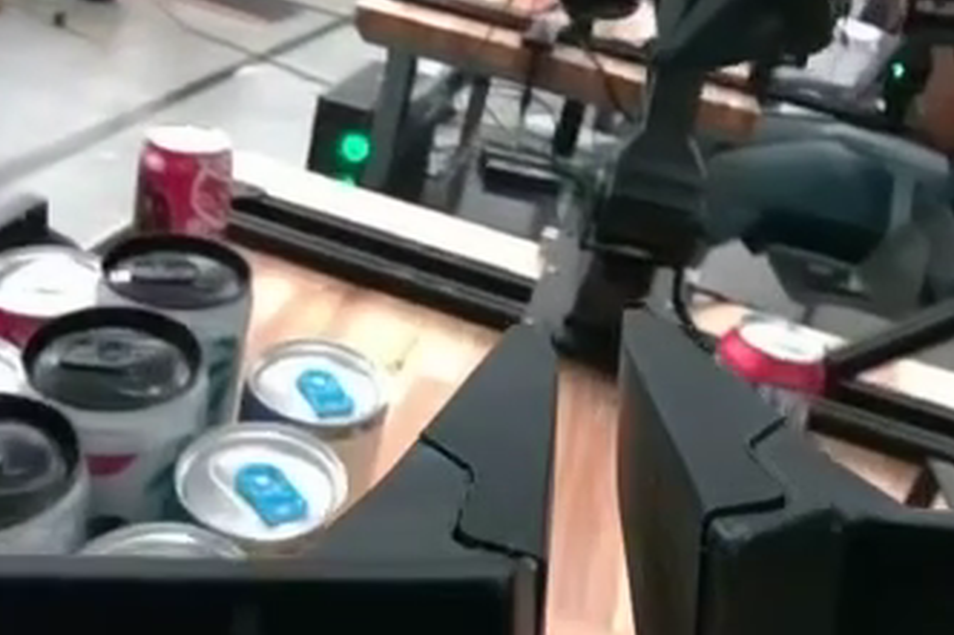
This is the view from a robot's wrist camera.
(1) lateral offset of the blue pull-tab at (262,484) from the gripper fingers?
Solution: Left 2.9in.
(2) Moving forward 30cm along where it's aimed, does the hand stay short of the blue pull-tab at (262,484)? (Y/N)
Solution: N.
